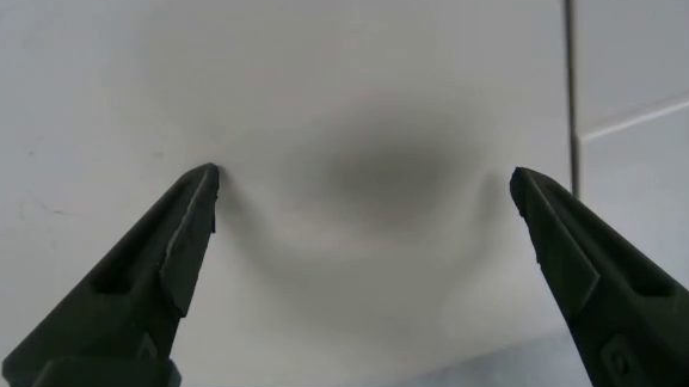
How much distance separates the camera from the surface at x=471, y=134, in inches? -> roughly 6 in
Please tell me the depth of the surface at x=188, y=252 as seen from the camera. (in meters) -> roughly 0.11 m
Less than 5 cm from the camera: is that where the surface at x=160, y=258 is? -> no
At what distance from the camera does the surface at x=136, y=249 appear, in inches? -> roughly 4 in
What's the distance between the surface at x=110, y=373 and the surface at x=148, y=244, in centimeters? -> roughly 4 cm
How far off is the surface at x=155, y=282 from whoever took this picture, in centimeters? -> roughly 9 cm
